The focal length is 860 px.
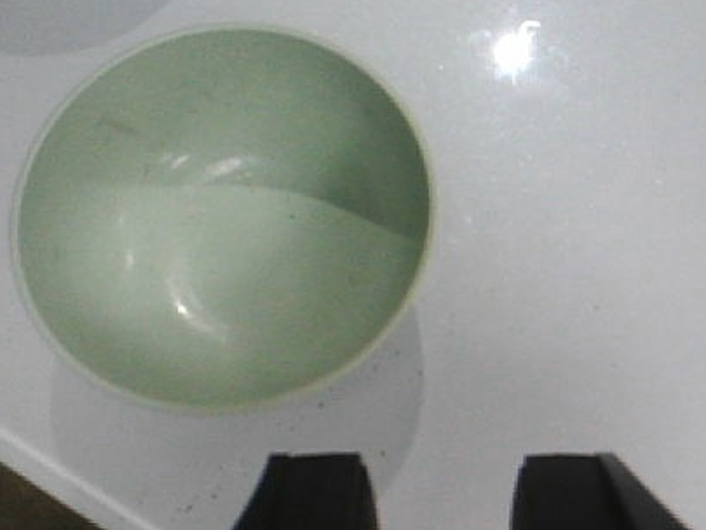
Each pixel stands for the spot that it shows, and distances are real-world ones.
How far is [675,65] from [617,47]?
24 millimetres

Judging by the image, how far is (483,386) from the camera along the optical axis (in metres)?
0.308

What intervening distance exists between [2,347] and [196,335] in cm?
7.3

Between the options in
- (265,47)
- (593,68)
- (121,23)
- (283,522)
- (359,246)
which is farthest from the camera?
(121,23)

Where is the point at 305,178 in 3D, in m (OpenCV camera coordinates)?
(-0.018, -0.033, 0.328)

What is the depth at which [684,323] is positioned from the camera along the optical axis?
0.309 meters

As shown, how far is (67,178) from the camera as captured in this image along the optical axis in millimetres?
297

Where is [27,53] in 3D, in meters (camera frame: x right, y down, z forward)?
(-0.132, -0.086, 0.368)

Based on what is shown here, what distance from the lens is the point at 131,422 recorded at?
1.035 feet

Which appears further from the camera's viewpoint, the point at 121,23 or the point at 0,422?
the point at 121,23

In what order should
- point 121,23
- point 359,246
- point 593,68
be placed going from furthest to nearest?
point 121,23
point 593,68
point 359,246

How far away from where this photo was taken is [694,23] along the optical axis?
13.68 inches

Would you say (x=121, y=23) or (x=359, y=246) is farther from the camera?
(x=121, y=23)

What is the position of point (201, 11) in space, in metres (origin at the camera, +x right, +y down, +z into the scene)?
(-0.062, -0.105, 0.367)

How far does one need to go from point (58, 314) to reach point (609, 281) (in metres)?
0.192

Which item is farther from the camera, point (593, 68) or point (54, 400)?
point (593, 68)

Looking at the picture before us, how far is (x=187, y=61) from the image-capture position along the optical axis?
30.1 cm

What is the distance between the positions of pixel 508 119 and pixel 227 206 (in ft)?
0.378

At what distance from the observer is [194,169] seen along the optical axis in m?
0.330

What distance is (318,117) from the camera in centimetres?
31.2

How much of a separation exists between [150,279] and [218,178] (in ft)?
0.150

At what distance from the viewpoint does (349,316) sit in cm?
30.7

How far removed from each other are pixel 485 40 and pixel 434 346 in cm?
13.0
